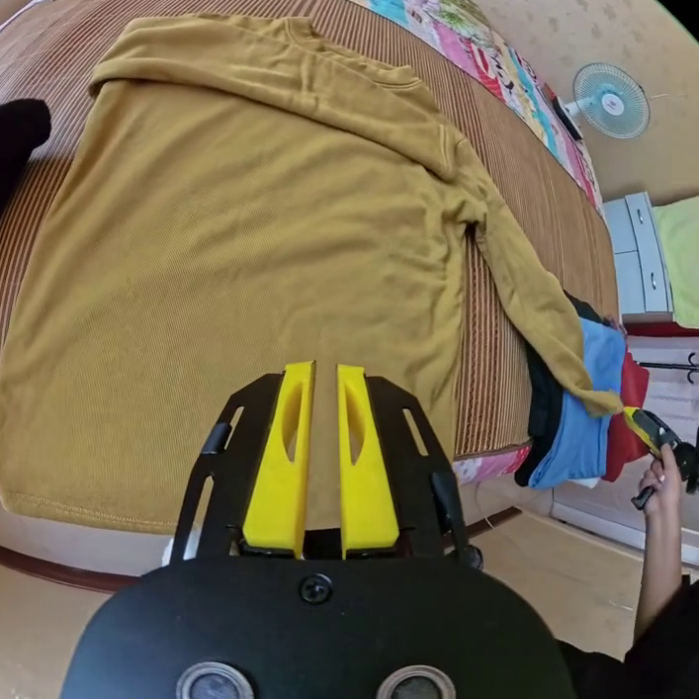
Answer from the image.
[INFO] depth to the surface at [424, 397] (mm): 294
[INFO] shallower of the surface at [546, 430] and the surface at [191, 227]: surface at [191, 227]
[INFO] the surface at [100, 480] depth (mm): 149
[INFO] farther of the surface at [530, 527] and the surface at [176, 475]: surface at [530, 527]
